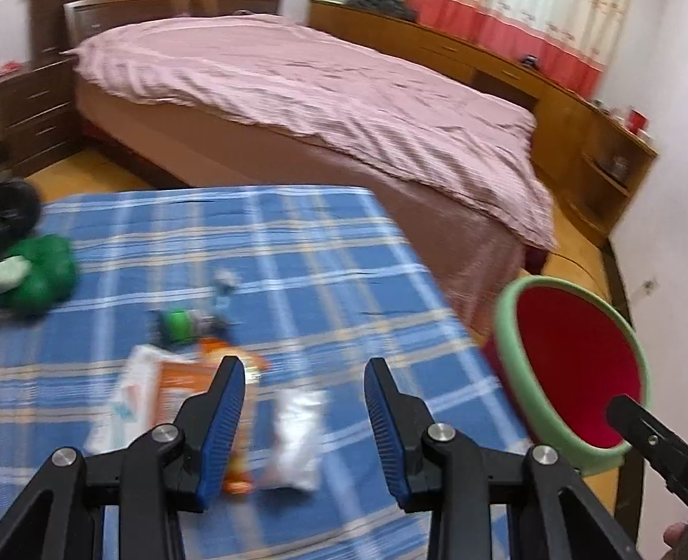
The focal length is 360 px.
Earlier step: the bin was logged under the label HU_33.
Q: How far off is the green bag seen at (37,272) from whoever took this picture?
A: 8.7 inches
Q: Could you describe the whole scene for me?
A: This is a bedroom with a plaid-covered surface in front, holding a few packets and some green items, with black gripper fingers reaching in from the bottom. Behind it is a bed with a pink cover, and a wooden cabinet runs beneath red and cream curtains. A round container with a green rim and a red inside stands on the right.
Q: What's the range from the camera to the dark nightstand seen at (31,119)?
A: 38.7 inches
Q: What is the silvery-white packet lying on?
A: It is lying on the blue plaid cloth.
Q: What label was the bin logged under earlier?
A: The bin was logged under the label HU_33.
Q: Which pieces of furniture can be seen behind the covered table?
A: A bed, a dark nightstand, a long wooden cabinet
